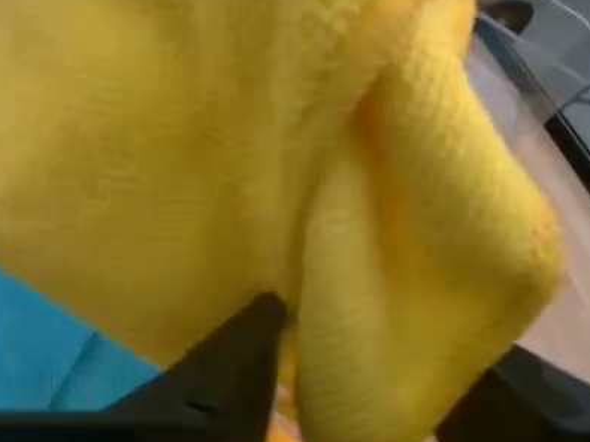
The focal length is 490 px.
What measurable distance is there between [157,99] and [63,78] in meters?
0.022

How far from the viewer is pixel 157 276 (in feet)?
0.345

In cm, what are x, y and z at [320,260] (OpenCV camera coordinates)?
(0.4, 0.6, 7.6)

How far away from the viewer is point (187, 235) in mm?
102

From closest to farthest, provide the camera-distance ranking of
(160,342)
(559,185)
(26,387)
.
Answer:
(160,342), (26,387), (559,185)

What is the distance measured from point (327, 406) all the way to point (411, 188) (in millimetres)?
36

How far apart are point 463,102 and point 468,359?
0.038m

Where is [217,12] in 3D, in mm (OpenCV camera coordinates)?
(-13, -35, 83)

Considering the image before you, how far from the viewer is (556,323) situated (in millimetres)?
373

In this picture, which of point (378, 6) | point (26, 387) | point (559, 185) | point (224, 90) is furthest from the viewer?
point (559, 185)

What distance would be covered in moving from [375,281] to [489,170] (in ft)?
0.076

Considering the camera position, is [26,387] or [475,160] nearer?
[475,160]

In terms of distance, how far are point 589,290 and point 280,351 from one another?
0.410 metres

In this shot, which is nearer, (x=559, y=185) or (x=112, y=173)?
(x=112, y=173)

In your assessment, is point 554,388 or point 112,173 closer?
point 554,388

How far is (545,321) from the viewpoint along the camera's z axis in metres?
0.370

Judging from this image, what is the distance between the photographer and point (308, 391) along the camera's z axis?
7.8cm

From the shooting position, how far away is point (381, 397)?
73mm

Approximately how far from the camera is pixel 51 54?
0.330 feet

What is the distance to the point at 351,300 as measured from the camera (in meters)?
0.075

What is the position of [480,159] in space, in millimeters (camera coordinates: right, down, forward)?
(25, -8, 65)

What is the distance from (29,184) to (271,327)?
0.061m

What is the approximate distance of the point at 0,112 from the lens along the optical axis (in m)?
0.105
